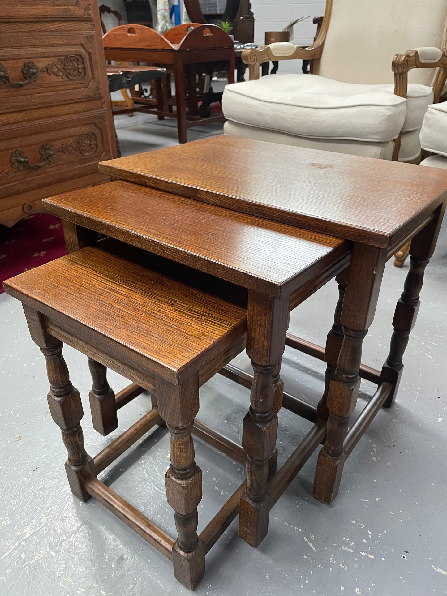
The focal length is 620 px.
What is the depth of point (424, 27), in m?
2.12
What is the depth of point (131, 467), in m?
1.12
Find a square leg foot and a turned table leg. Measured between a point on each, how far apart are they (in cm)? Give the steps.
Square leg foot: at (328, 477), depth ≈ 102.6 cm
Turned table leg: at (347, 364), depth ≈ 93.1 cm
Offset in the image plane ≈ 19.8 cm
Depth offset = 102.6 - 93.1 = 9.5 cm
Straight-line distance = sqrt(offset in the image plane^2 + depth offset^2) = sqrt(19.8^2 + 9.5^2) = 22.0 cm
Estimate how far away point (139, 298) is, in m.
0.84
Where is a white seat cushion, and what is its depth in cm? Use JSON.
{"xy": [326, 107], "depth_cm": 184.3}
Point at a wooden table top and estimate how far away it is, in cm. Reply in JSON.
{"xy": [203, 236], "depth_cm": 84.7}
